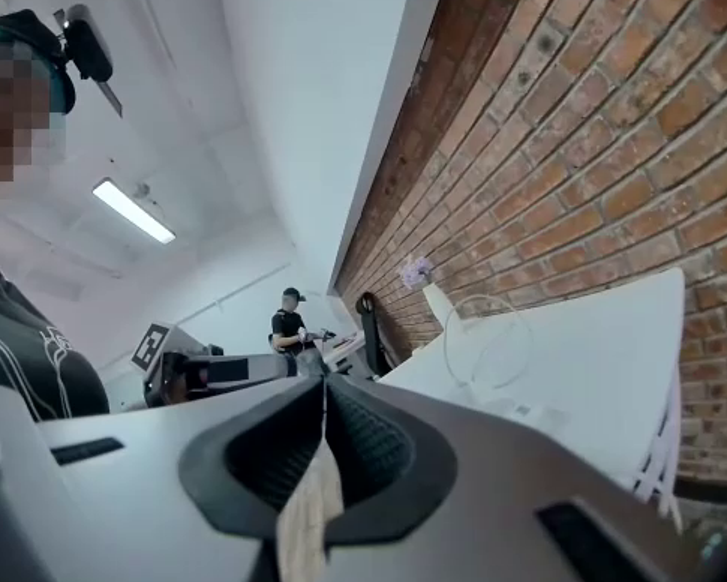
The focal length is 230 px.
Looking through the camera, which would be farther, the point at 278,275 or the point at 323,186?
the point at 278,275

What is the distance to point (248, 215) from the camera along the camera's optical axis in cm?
318.1

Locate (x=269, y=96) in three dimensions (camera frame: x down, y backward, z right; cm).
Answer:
(-117.8, -99.4, -53.2)

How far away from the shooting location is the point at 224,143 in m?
1.789

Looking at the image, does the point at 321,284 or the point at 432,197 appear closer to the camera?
the point at 432,197

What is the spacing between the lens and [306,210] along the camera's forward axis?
167.9 cm

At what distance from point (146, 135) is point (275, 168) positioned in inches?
50.82

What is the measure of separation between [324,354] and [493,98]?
2560 mm

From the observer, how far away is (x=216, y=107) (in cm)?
138.0

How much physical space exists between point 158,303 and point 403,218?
12.359 ft

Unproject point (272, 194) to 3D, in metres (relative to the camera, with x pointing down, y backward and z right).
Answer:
(-1.334, -2.755, -1.239)

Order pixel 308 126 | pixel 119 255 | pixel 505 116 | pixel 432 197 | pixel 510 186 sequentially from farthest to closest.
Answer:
pixel 119 255, pixel 308 126, pixel 432 197, pixel 510 186, pixel 505 116

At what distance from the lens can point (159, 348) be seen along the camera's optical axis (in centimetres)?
17.2

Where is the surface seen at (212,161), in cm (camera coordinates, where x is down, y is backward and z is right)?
(-143.3, -189.4, -164.7)

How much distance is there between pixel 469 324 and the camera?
2.807 ft

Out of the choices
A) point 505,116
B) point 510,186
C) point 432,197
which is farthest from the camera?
point 432,197

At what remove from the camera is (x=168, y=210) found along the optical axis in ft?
6.802

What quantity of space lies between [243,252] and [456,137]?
330.2 centimetres

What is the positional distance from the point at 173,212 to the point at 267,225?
1425 mm

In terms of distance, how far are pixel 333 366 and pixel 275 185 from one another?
2109 millimetres

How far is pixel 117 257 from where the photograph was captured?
7.235ft

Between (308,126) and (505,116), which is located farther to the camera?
(308,126)

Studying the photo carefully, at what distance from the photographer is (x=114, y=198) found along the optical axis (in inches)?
45.70
